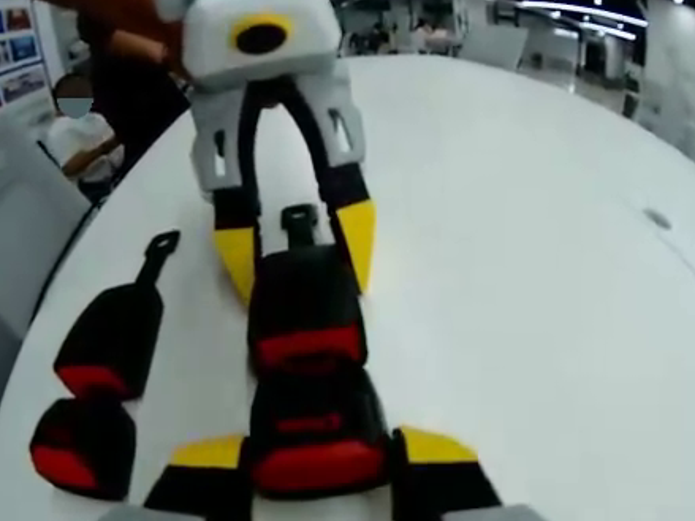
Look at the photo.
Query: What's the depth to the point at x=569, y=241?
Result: Roughly 21.4 cm from the viewpoint.
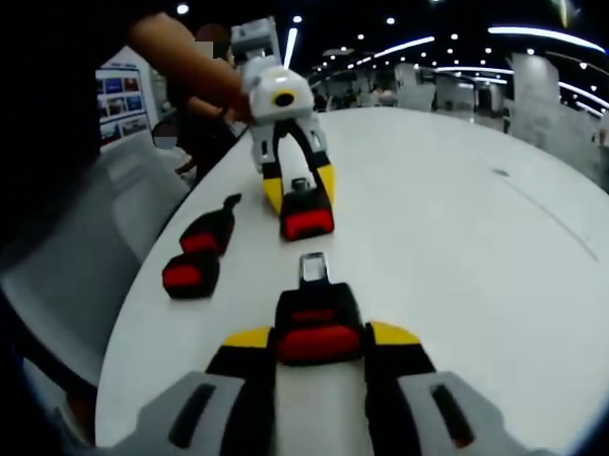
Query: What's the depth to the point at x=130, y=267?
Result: Roughly 22.9 cm from the viewpoint.
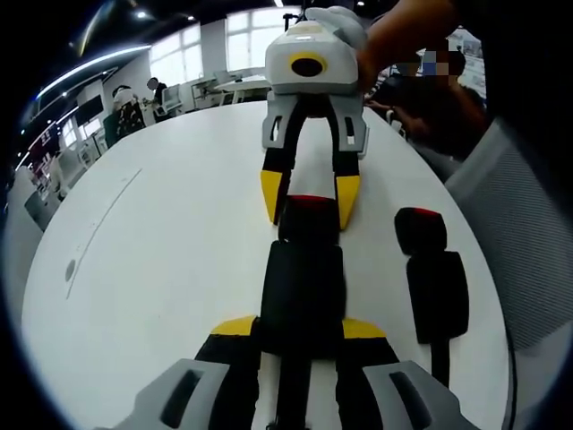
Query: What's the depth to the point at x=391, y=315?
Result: Roughly 12.2 cm from the viewpoint.
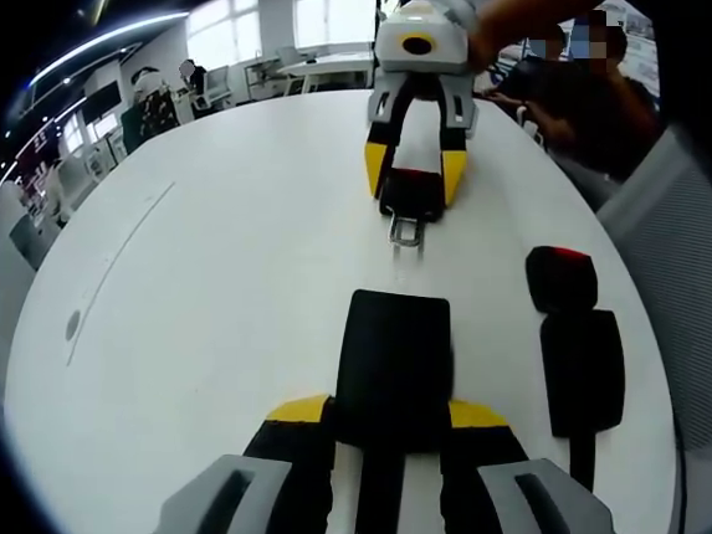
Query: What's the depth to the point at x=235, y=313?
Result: Roughly 16.4 cm from the viewpoint.
